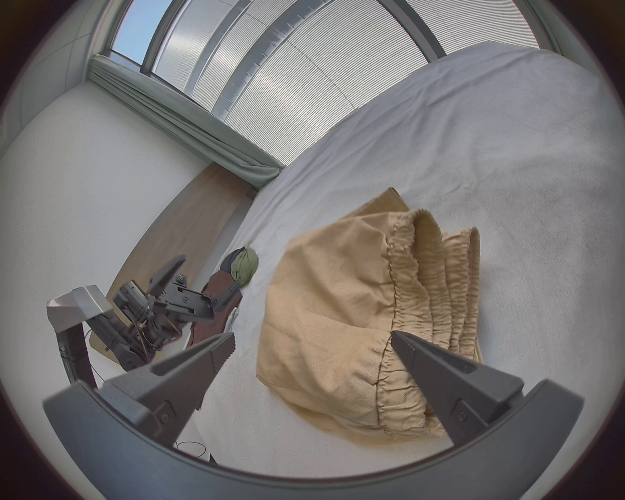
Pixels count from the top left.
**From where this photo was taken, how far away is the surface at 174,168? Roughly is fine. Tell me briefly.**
It's roughly 0.95m from the lens.

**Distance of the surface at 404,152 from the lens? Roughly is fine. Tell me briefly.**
Depth: 0.25m.

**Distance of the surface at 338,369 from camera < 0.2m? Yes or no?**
yes

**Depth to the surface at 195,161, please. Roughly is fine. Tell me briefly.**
1.08m, roughly.

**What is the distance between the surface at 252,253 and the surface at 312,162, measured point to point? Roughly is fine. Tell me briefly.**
They're about 0.46m apart.

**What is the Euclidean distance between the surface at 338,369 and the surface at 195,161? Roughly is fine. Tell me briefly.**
Just about 1.57m.

